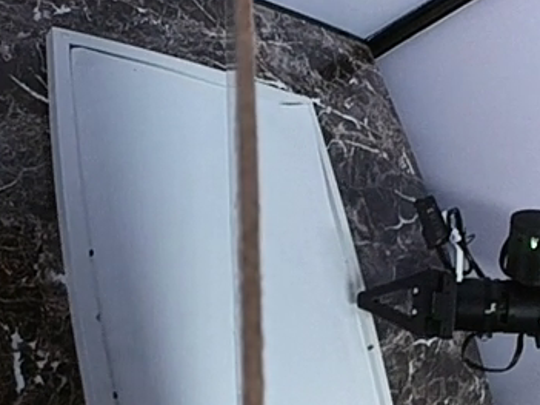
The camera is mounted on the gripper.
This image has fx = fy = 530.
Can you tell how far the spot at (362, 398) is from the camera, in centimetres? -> 52.1cm
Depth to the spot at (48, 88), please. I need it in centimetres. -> 39.2cm
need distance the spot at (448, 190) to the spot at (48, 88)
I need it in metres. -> 0.702m
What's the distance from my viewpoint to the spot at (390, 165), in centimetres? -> 76.3cm
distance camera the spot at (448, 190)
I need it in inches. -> 35.1in
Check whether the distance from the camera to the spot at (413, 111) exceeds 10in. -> yes
